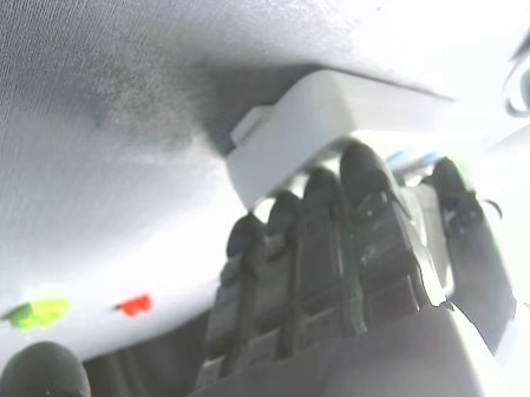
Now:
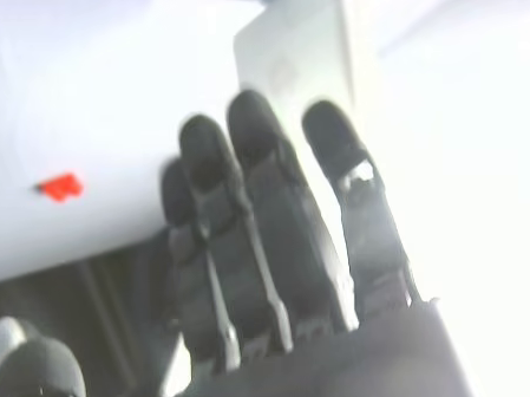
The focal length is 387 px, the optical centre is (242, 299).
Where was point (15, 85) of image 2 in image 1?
[149, 249]
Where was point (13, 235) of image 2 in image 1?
[73, 340]
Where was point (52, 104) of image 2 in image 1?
[164, 256]
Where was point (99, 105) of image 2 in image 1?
[195, 252]
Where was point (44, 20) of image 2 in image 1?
[193, 214]
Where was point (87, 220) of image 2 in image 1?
[135, 322]
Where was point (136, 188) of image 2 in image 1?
[185, 296]
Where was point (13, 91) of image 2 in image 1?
[145, 252]
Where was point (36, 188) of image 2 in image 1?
[114, 306]
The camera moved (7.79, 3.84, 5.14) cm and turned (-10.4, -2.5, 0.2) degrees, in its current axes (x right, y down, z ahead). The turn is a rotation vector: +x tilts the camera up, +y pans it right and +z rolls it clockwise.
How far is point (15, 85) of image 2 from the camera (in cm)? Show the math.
Match in image 1: (149, 249)
Lens distortion: small
Without the rotation = (149, 249) rotated by (10.4, 2.5, -0.2) degrees = (163, 176)
Disparity in x = 163 − 15 = 148 px
Pixels from centre = 163 − 242 = -79 px
Depth = (focal length × move right − pixels from centre × move ahead) ÷ disparity = (387 × 7.79 − (-79) × 5.14) ÷ 148 = (3014.73 − (-406.06)) ÷ 148 = 3420.79 ÷ 148 = 23.1 cm
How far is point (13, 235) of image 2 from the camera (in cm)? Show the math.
Match in image 1: (73, 340)
Lens distortion: small
Without the rotation = (73, 340) rotated by (10.4, 2.5, -0.2) degrees = (93, 270)
Disparity in x = 93 − 13 = 80 px
Pixels from centre = 93 − 242 = -149 px
Depth = (focal length × move right − pixels from centre × move ahead) ÷ disparity = (387 × 7.79 − (-149) × 5.14) ÷ 80 = (3014.73 − (-765.86)) ÷ 80 = 3780.59 ÷ 80 = 47.3 cm
